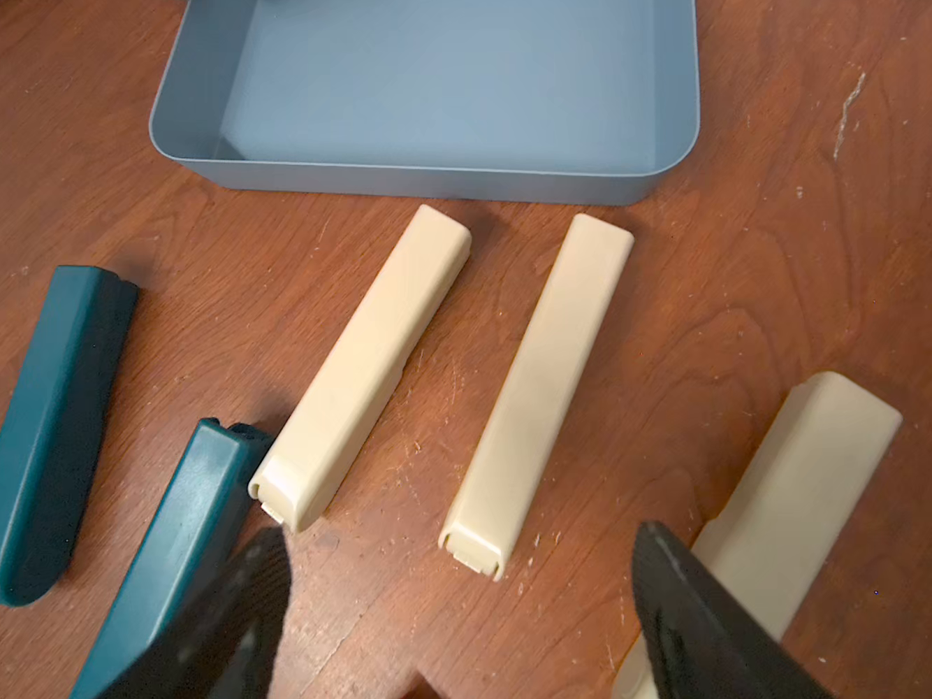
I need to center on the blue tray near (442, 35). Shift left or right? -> left
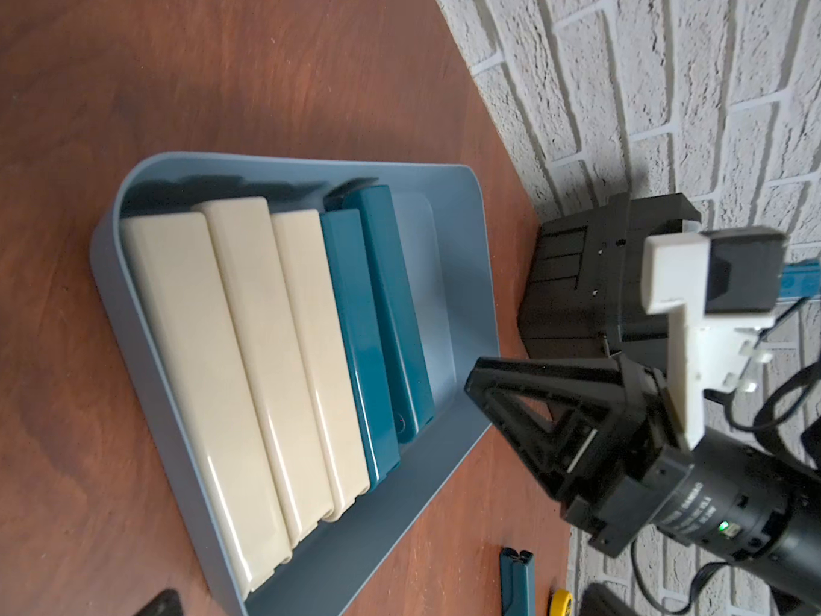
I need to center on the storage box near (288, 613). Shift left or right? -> left
